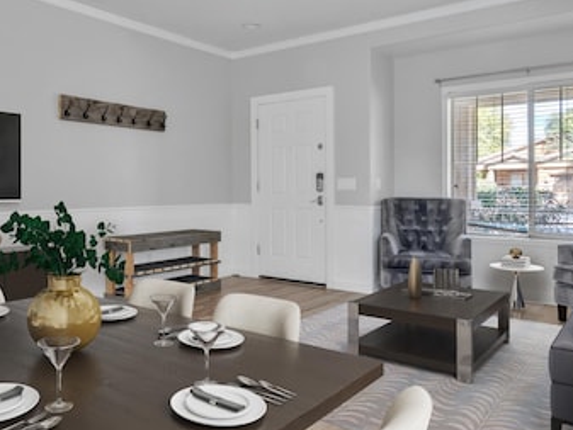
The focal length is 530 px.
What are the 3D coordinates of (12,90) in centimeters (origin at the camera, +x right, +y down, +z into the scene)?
(-225, -102, 414)

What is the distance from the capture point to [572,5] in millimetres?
4492

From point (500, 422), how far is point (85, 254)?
7.19 feet

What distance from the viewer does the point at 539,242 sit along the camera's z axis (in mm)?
5245

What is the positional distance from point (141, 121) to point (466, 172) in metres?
3.41

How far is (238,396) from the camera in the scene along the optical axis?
119cm

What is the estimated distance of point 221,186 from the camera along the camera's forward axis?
6365mm

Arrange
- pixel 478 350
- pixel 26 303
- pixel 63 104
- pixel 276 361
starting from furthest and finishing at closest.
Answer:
pixel 63 104
pixel 478 350
pixel 26 303
pixel 276 361

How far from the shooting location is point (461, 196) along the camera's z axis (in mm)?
5754

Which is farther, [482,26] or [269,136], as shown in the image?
[269,136]

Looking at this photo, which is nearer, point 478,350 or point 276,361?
point 276,361

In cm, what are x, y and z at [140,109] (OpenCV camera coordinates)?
(-150, -107, 525)

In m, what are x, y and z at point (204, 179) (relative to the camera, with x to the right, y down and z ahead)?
(-0.97, -0.42, 6.13)

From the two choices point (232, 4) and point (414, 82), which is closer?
point (232, 4)

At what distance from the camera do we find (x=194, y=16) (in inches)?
199

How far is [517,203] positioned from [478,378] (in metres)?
2.71

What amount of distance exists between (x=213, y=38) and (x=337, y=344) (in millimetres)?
3684

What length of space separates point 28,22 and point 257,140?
283cm

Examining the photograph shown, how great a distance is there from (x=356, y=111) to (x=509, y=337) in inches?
106

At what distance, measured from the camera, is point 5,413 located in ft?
3.52

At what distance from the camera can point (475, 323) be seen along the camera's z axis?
125 inches

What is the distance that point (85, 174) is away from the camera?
4791 millimetres

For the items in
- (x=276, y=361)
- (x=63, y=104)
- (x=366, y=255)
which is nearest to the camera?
(x=276, y=361)
